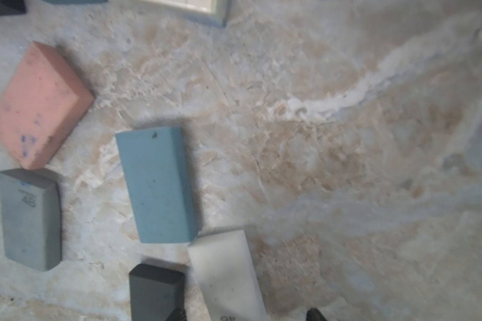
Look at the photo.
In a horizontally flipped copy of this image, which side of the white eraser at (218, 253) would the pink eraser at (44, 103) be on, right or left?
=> Right
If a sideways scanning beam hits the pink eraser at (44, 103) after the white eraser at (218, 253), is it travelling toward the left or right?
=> Left
